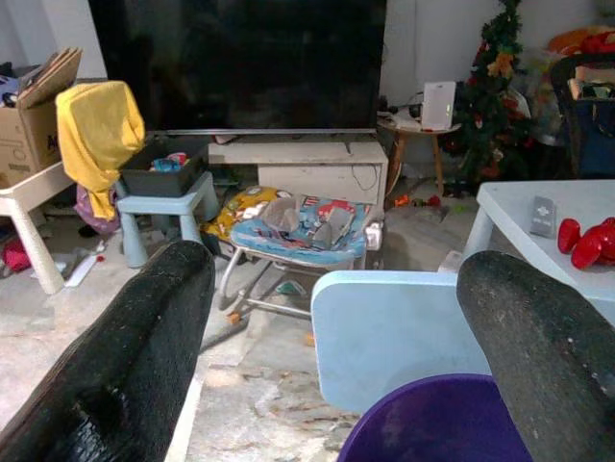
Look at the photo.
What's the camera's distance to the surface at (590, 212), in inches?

35.8in

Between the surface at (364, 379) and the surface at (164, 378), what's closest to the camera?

The surface at (164, 378)

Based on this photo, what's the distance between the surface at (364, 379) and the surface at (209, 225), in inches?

42.7in

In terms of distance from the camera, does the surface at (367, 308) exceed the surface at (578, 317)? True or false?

True

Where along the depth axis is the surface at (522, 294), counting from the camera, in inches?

3.0in

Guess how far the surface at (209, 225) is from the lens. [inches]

57.1in

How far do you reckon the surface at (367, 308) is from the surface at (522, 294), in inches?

14.7in

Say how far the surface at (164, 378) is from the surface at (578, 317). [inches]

2.8in

